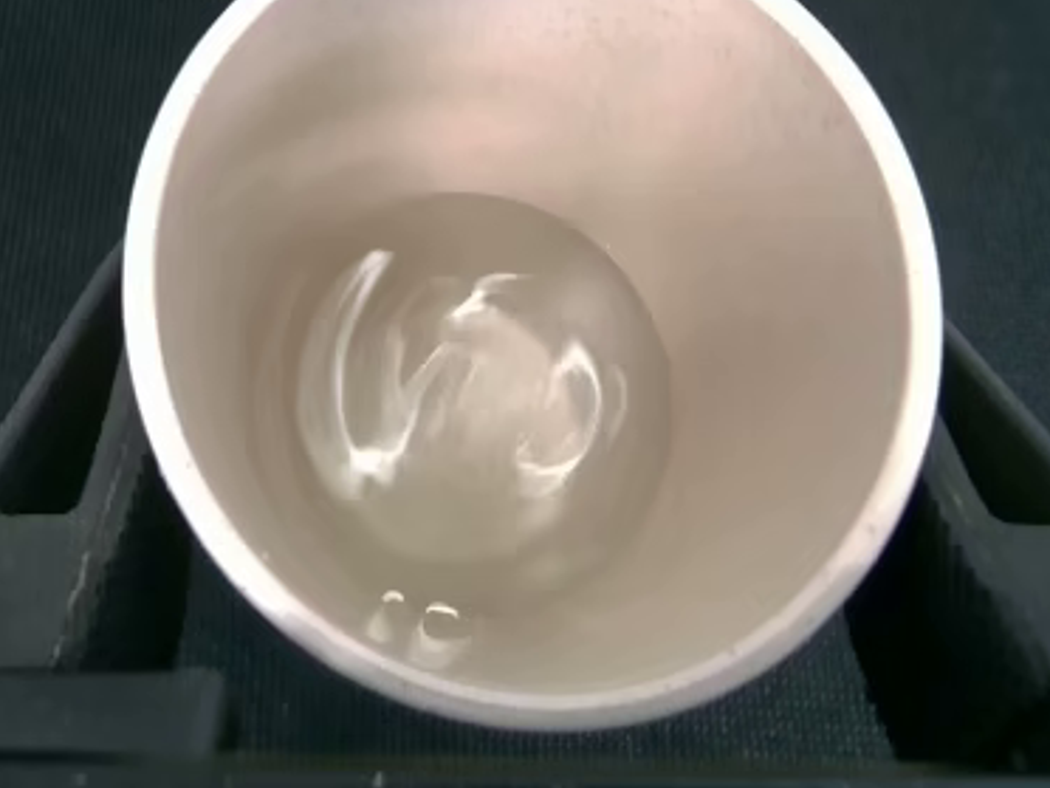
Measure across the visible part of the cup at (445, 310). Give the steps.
Physical size ≈ 6.6 cm
Endpoints: (125, 310), (938, 310)
Size in pixels = 938 - 125 = 813 px
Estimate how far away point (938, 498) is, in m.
0.075
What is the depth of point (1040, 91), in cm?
21.3
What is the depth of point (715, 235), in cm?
10.3
